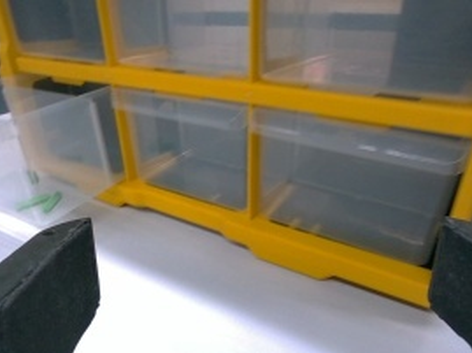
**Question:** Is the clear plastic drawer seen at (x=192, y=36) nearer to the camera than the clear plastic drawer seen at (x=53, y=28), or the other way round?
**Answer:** the clear plastic drawer seen at (x=192, y=36)

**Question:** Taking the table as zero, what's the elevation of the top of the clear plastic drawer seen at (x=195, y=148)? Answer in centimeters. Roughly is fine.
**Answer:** 10 cm

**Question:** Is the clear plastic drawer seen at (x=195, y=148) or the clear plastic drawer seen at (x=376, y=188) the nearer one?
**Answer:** the clear plastic drawer seen at (x=376, y=188)

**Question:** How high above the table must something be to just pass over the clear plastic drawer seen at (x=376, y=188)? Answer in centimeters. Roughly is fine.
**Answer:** 10 cm

